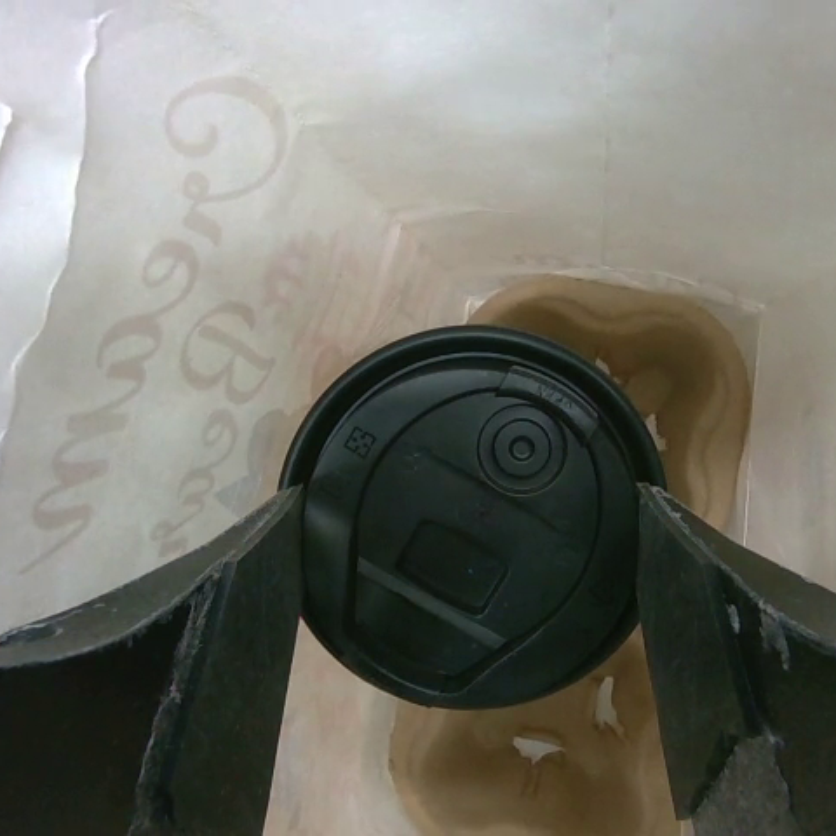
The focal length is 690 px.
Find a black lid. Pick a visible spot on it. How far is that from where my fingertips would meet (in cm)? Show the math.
Where the fingertips would meet: at (474, 506), depth ≈ 14.9 cm
Black lid: at (469, 465), depth ≈ 14.2 cm
Ahead = object depth − fingertip depth = 14.2 − 14.9 = -0.7 cm
Right of the fingertips ≈ -0.1 cm
Down from the fingertips ≈ -0.9 cm
Straight-line distance = √(ahead² + right² + down²) = √((-0.7)² + (-0.1)² + (-0.9)²) = 1.1 cm
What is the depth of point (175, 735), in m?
0.081
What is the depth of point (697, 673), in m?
0.106
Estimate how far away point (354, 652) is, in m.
0.143
